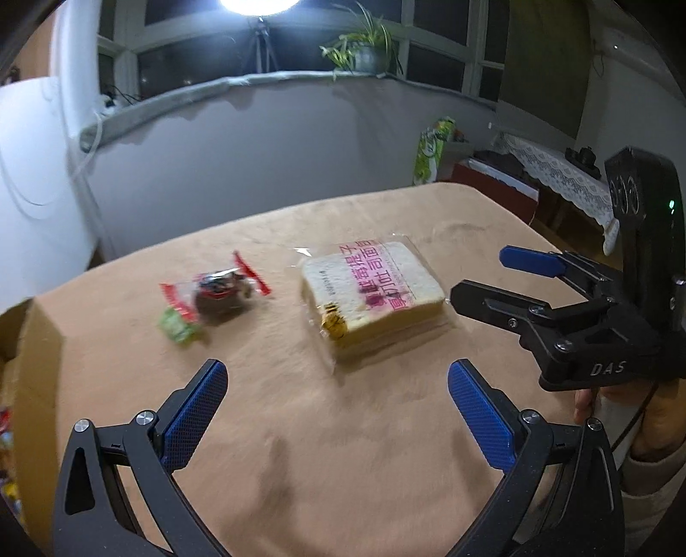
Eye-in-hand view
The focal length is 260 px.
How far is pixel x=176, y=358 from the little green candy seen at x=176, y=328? A straight line from pixel x=176, y=358 to the little green candy seen at x=176, y=328 would be 2.9 centimetres long.
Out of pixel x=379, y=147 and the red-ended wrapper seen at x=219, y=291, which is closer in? In this photo, of pixel x=379, y=147 and the red-ended wrapper seen at x=219, y=291, the one closer to the camera is the red-ended wrapper seen at x=219, y=291.
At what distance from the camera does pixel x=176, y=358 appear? Relative to the camera, pixel x=176, y=358 sits at a depth of 17.8 centimetres.
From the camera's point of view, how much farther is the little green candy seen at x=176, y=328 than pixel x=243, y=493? Compared with pixel x=243, y=493, the little green candy seen at x=176, y=328 is farther from the lens by 8.0 centimetres.
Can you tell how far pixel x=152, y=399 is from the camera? From the lens, pixel x=152, y=399 is about 15.0 centimetres away.
